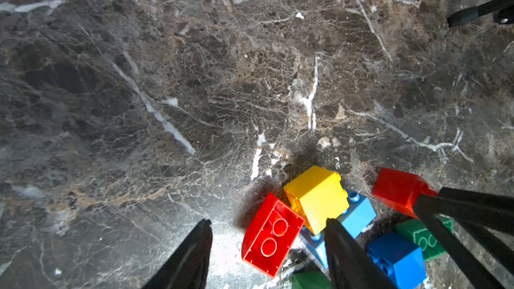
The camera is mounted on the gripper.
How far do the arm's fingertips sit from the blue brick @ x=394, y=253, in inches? 6.8 in, roughly.
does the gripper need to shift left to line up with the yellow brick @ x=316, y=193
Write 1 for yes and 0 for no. 0
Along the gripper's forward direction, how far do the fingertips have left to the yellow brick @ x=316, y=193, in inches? Approximately 1.9 in.
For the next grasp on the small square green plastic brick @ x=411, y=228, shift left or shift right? Right, as far as I can tell.
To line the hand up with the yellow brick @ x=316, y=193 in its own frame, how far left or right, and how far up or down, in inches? To line the gripper up with the yellow brick @ x=316, y=193 in its own frame, it should move 1.6 in to the right and 1.1 in down.
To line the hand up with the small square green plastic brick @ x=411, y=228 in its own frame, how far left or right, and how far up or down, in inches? The gripper should go 6.2 in to the right and 4.0 in down.
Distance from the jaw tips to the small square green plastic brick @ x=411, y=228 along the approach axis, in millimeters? Approx. 69 mm.
